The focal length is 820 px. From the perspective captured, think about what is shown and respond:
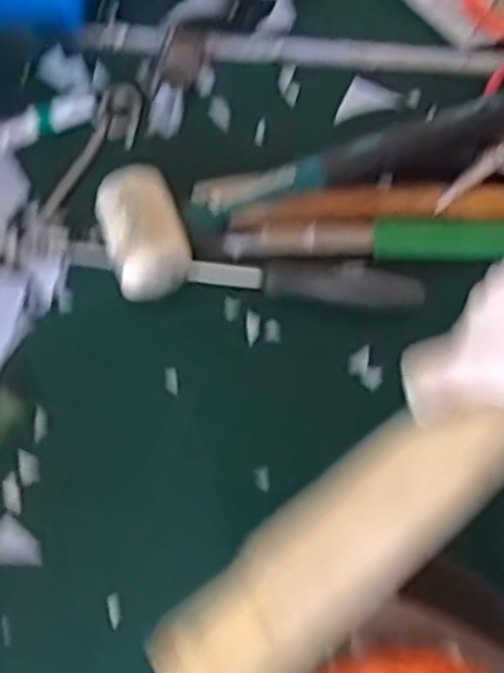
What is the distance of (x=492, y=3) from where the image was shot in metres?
0.60

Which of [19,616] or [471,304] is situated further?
[19,616]

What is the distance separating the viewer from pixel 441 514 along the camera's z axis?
36.7cm

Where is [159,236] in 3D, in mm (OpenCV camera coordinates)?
(-58, -63, 513)

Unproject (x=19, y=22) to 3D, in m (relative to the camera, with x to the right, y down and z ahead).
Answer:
(-0.162, -0.220, 0.554)

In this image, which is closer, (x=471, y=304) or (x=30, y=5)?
(x=471, y=304)

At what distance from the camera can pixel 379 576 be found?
368 millimetres

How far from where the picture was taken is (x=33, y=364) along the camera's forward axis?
0.54 metres

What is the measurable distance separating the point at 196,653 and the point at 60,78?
0.40 metres

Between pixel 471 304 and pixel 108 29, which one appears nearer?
pixel 471 304

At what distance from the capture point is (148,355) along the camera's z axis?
0.55 metres

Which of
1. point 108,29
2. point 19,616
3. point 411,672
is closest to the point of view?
point 411,672

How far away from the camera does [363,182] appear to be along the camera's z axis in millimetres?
555

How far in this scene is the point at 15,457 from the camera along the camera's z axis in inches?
20.77

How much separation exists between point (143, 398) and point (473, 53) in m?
0.34

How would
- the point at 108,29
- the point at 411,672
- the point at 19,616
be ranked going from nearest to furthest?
the point at 411,672, the point at 19,616, the point at 108,29

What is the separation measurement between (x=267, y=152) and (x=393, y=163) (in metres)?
0.09

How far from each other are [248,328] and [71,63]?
23.0 cm

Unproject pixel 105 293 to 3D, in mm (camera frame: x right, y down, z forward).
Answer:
(-98, -29, 548)

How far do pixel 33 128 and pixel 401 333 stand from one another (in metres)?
0.29

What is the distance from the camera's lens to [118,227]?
512 millimetres

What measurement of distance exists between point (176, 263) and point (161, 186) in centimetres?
5.7

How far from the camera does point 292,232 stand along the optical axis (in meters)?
0.56
